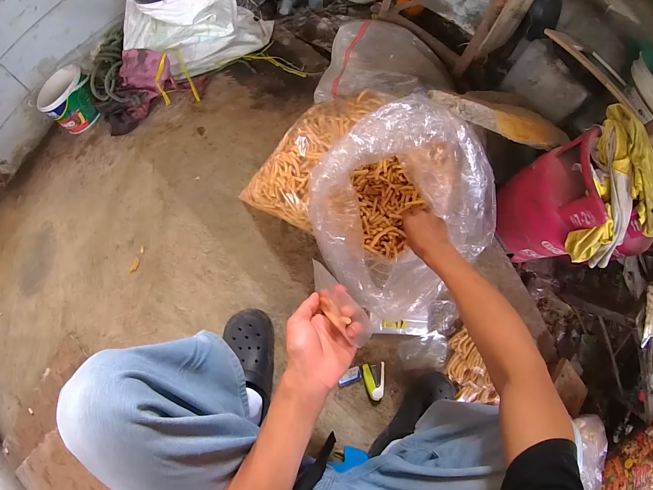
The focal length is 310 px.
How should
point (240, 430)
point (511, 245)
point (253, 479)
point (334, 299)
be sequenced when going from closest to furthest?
point (253, 479) → point (240, 430) → point (334, 299) → point (511, 245)

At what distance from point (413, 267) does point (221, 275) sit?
42.6 centimetres

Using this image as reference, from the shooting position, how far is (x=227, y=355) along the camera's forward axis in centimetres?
47.1

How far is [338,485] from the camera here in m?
0.380

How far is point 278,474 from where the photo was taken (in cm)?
27.6

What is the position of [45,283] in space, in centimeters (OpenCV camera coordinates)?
(-85.8, 9.1, 65.9)

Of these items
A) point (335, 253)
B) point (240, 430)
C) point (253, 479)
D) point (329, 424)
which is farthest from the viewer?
point (329, 424)

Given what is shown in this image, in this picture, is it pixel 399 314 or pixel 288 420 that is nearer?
pixel 288 420

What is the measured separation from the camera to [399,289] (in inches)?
23.41

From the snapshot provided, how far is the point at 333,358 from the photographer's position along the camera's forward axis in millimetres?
341

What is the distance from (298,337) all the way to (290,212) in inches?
13.03

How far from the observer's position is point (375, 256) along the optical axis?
0.631 meters

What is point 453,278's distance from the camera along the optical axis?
0.421 m

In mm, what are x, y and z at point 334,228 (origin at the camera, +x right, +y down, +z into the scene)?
(13, -26, 493)

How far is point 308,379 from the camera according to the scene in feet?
1.036

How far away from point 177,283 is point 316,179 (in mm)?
441

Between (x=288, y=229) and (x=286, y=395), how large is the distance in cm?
44.6

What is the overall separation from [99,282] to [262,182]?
0.515 m

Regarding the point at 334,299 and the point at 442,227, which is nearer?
the point at 334,299

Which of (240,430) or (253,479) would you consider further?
(240,430)

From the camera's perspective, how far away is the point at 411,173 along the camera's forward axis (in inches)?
23.24

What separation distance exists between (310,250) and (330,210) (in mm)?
191

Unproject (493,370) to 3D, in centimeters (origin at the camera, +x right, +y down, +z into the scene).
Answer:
(20.2, 14.0, 30.8)
